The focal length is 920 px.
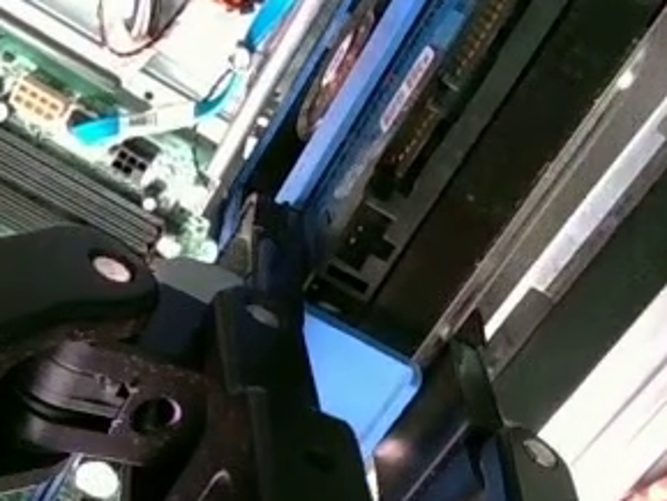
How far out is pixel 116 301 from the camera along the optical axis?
0.103 meters

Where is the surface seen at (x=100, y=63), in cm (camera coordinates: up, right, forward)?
(7.2, -9.1, 36.2)

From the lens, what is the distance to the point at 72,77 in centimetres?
35.9

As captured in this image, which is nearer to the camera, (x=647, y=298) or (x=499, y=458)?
(x=499, y=458)

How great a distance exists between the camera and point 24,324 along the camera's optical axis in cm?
9.1

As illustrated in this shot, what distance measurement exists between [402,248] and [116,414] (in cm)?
5.3

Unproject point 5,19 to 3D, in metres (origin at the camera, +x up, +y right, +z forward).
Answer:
(0.088, -0.126, 0.356)

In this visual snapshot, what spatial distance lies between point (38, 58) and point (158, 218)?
0.076 metres

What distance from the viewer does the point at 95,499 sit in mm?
423

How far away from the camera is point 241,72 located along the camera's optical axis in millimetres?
297

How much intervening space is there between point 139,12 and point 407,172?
0.231 m

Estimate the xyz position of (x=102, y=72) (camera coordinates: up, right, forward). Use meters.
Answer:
(0.069, -0.091, 0.364)

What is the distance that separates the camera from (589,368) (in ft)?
0.746

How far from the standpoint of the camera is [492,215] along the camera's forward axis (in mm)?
138

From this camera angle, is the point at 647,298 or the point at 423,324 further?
the point at 647,298

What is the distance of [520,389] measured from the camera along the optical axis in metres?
0.229

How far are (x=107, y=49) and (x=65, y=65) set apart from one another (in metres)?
0.019

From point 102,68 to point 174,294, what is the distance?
267 mm

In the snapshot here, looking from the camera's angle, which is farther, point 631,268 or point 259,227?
point 631,268

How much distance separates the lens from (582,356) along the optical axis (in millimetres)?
226

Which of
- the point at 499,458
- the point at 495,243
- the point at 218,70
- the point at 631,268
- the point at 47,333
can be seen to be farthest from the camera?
the point at 218,70

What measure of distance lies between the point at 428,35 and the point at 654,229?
0.102m

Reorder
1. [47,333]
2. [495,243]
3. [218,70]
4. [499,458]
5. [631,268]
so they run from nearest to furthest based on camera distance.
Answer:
1. [47,333]
2. [499,458]
3. [495,243]
4. [631,268]
5. [218,70]
